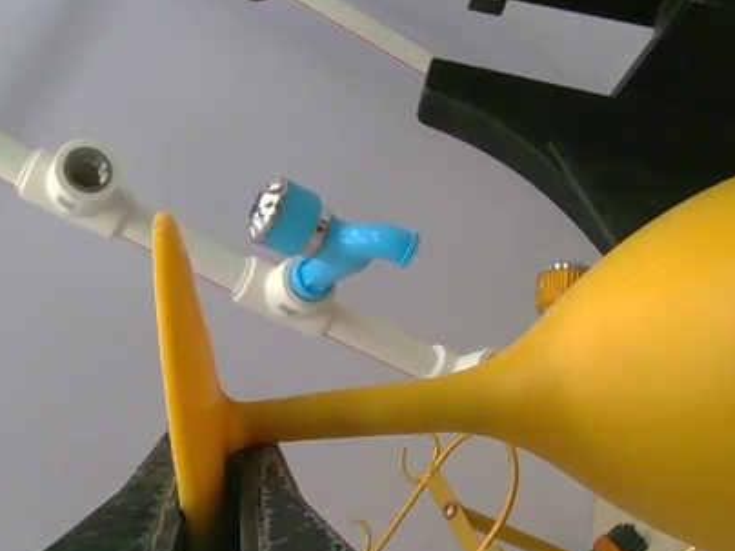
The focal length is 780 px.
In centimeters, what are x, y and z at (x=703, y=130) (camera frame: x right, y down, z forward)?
(7.9, -3.4, 19.9)

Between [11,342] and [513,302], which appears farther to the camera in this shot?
[513,302]

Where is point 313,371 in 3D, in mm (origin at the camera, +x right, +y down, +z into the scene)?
(-51, 89, 718)

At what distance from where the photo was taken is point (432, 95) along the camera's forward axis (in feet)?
0.694

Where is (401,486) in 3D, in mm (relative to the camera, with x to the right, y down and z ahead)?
(30, 197, 726)

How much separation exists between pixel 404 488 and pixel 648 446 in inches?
24.52

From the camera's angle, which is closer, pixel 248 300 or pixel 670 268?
pixel 670 268

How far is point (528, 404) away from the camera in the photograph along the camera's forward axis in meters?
0.137

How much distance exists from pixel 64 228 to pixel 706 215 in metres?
0.607

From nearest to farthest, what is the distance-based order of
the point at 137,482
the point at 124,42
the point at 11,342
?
the point at 137,482, the point at 11,342, the point at 124,42

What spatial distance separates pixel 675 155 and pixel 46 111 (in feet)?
2.025

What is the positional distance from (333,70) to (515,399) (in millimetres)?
744

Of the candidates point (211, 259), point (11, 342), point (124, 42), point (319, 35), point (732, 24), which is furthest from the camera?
point (319, 35)

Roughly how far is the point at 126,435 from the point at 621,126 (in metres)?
0.521

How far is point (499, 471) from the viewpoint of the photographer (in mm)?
783

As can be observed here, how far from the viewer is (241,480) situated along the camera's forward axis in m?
0.118

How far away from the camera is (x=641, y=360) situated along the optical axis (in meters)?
0.127

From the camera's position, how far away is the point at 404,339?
0.541 metres

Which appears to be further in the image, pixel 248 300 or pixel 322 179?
pixel 322 179

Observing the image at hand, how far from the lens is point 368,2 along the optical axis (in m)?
0.850

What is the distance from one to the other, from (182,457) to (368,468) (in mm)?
630

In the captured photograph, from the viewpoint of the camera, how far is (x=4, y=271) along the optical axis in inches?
24.16

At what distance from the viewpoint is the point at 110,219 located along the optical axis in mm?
453
